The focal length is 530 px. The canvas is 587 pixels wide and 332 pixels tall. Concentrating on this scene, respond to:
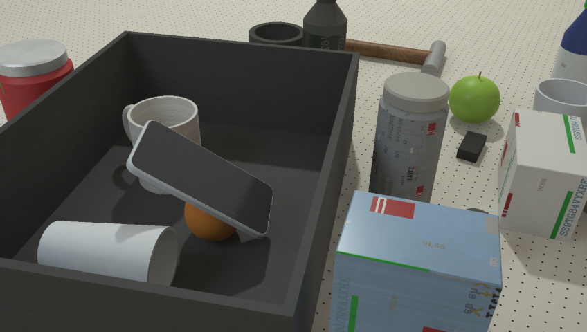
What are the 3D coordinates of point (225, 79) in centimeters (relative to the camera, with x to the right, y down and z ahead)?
(-8.7, -11.1, 67.9)

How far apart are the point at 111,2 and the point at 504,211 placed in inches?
36.97

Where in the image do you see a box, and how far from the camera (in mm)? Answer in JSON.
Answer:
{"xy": [543, 174], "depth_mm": 508}

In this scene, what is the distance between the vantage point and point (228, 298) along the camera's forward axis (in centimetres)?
31.9

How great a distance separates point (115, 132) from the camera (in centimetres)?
67.3

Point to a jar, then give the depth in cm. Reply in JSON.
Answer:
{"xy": [409, 135], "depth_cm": 49.3}

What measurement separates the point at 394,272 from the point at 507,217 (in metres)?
0.323

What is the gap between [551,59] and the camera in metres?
0.922

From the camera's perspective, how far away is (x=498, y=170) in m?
0.636

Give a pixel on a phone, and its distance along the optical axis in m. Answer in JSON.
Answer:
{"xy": [201, 179], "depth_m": 0.482}

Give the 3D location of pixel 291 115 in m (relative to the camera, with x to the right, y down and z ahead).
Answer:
(-0.002, -0.066, 0.689)

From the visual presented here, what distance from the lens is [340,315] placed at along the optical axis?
300 millimetres

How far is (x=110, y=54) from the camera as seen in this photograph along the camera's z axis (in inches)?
25.02

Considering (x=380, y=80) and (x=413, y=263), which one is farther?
(x=380, y=80)

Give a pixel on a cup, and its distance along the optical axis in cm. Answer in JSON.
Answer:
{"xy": [112, 250], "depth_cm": 43.4}

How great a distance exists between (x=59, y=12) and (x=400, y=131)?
872 mm

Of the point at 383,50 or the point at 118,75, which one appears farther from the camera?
the point at 383,50

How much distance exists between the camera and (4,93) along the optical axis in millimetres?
556

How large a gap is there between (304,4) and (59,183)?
0.740 m

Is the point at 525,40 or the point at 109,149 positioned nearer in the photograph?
the point at 109,149

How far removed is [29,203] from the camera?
520 millimetres
